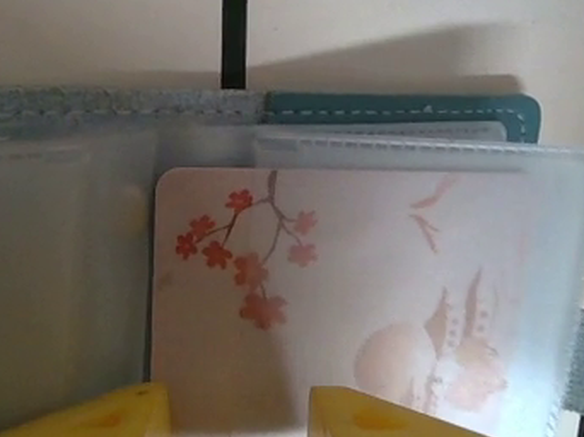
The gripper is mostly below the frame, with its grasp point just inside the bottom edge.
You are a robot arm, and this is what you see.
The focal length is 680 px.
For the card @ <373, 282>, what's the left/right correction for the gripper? right: 2.0 cm
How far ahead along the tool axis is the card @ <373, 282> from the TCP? approximately 1.3 cm
